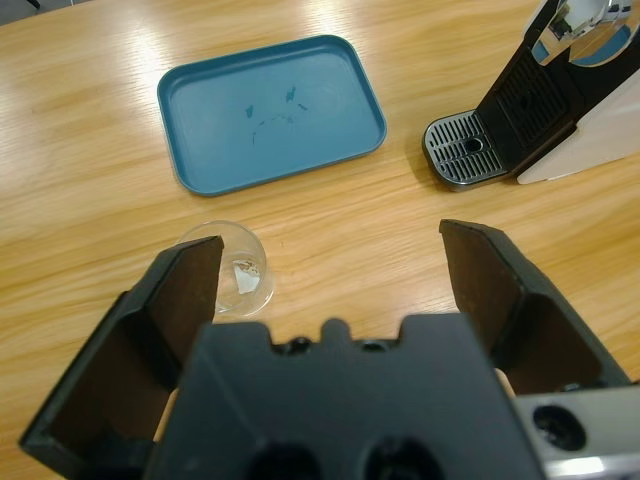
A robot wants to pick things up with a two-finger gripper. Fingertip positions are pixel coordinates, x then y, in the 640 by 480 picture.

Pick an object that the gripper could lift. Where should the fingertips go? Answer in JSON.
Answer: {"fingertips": [[290, 163], [297, 184]]}

